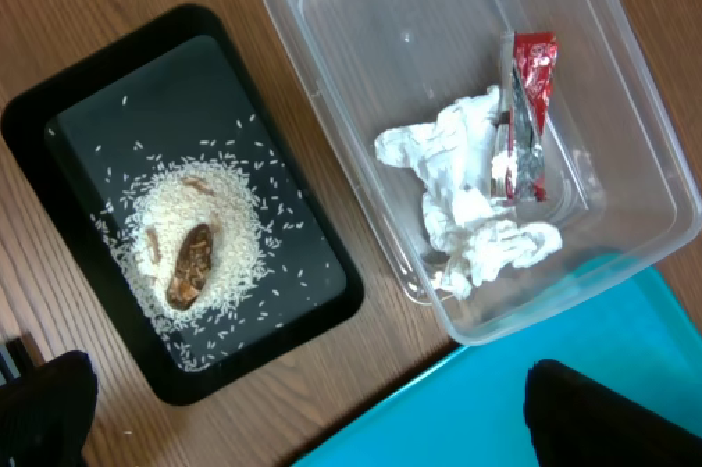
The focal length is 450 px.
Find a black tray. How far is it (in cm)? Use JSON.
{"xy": [170, 68], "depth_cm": 36.8}
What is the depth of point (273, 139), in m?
0.376
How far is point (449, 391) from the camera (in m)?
0.398
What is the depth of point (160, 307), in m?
0.380
